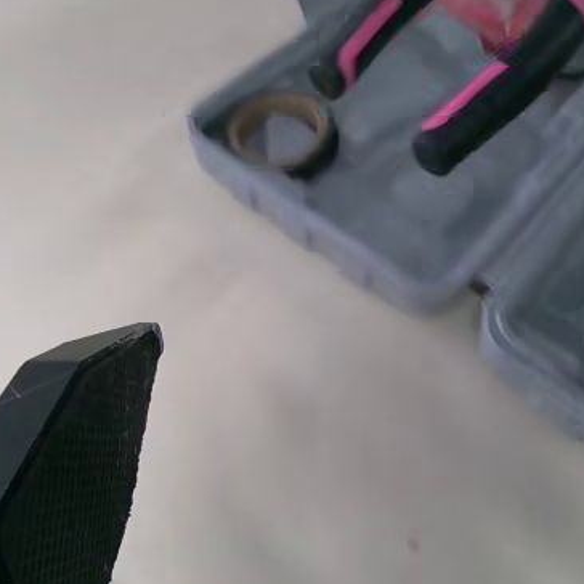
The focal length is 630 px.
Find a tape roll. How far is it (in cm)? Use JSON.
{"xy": [249, 119], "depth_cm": 24.1}
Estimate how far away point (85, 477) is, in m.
0.072
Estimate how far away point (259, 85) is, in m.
0.248
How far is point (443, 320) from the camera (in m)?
0.211
